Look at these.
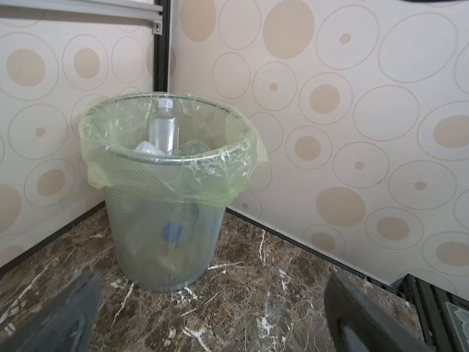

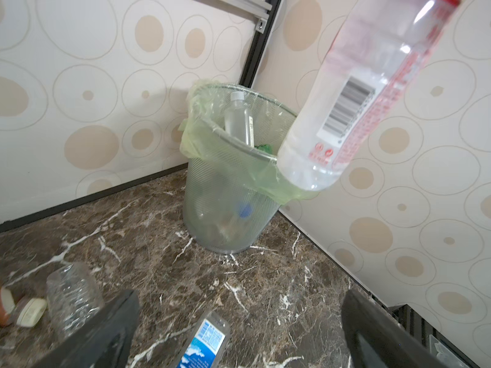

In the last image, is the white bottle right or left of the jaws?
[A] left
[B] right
[B]

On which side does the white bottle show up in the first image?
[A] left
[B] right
[A]

